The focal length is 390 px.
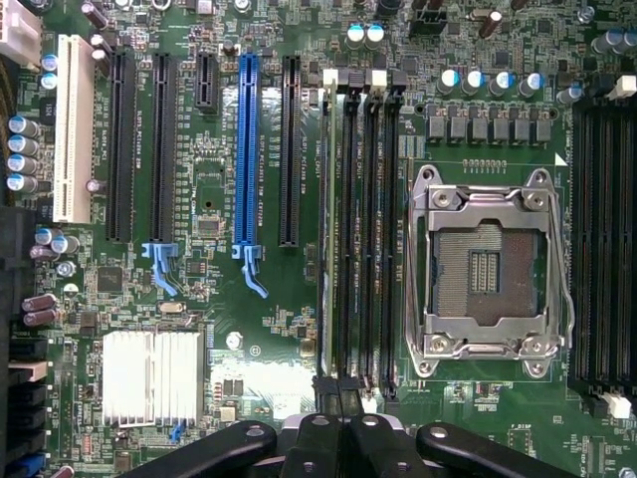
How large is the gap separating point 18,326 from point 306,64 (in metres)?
0.191

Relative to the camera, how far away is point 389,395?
7.28 inches

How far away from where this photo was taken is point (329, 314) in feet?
0.613

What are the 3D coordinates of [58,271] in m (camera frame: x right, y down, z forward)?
(-0.127, 0.014, 0.190)

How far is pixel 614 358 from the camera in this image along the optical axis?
0.626ft

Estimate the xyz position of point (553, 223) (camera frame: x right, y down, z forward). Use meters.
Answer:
(0.115, -0.010, 0.190)

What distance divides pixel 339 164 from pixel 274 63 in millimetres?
60

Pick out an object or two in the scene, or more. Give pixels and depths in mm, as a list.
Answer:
- cpu socket (491, 271): 191 mm

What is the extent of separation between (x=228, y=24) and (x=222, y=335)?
15.4 cm

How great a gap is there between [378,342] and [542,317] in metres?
0.081

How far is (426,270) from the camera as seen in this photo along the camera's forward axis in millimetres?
189

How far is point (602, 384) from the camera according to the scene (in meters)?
0.185

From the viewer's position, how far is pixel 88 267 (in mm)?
191

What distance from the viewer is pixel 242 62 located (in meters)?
0.185

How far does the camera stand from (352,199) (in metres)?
0.192
